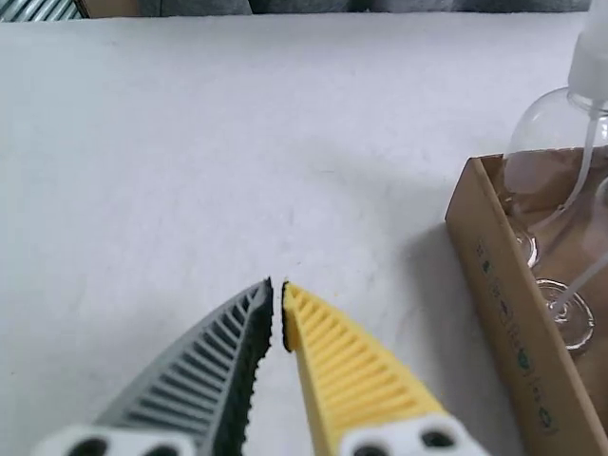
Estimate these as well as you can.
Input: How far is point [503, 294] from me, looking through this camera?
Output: 7.2 inches
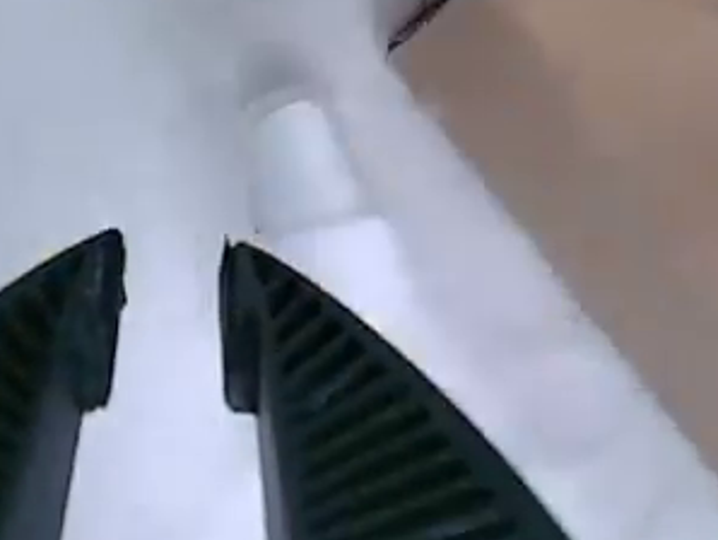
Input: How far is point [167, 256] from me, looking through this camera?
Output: 7.9 inches
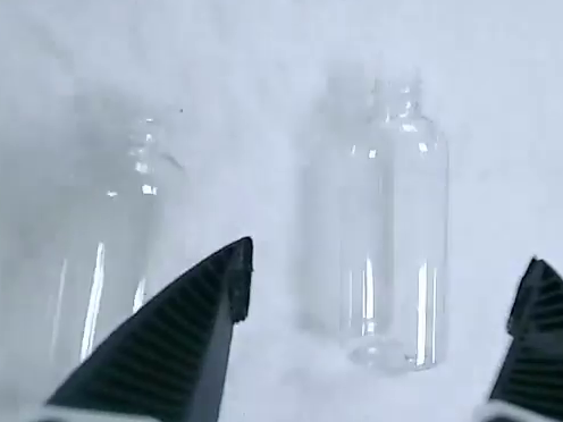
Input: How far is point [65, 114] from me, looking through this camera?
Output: 7.2 inches
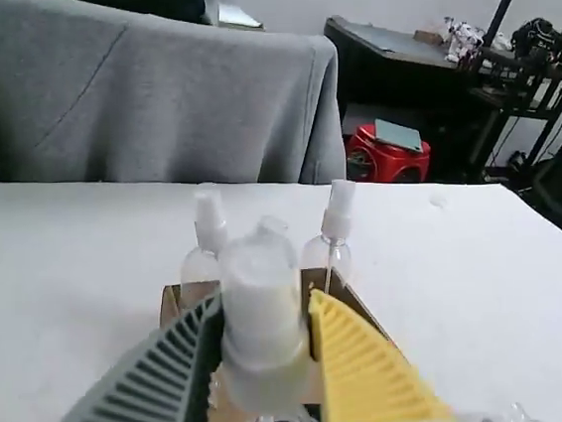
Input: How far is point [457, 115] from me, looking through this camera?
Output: 76.6 inches
